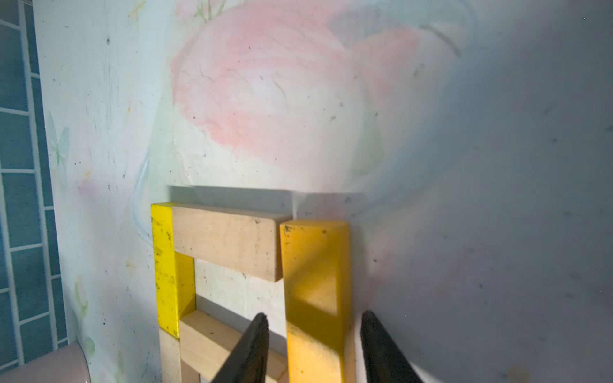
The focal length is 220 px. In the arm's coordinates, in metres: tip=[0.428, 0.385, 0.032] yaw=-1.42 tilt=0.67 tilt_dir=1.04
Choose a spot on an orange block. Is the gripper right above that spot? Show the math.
Orange block: at (315, 265)
Going straight down, the gripper lands at: (310, 320)
Gap right in the image ≈ 0.006 m
Gap up in the image ≈ 0.025 m
Image right, in the arm's axes = (cos(yaw), sin(yaw)) = (cos(-1.42), sin(-1.42)) = (0.150, -0.989)
Image up, in the arm's axes = (-sin(yaw), cos(yaw)) = (0.989, 0.150)
Move = gap right × image right + gap up × image up = 0.006 × (0.150, -0.989) + 0.025 × (0.989, 0.150) = (0.026, -0.002) m
Target = tip + move = (0.428, 0.385) + (0.026, -0.002) = (0.454, 0.383) m
Length of the move = √(0.026² + (-0.002)²) = 0.026 m
Lined up (within 0.02 m)? 0.026 ≥ 0.02, so no
